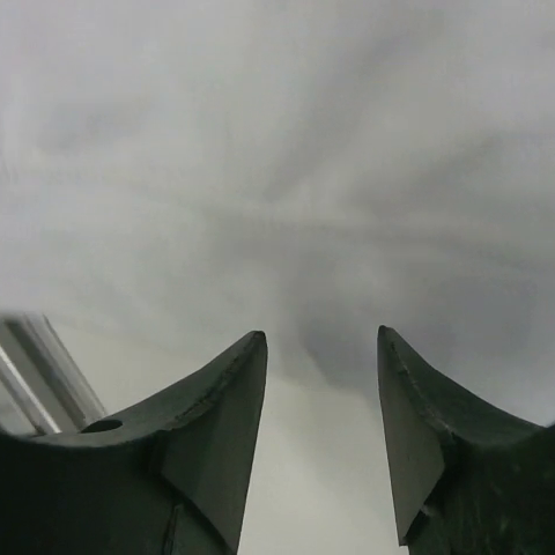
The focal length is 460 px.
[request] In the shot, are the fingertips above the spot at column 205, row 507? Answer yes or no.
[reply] Yes
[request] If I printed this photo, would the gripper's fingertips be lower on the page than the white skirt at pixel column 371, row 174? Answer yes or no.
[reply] Yes
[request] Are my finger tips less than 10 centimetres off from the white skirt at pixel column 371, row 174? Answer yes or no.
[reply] Yes
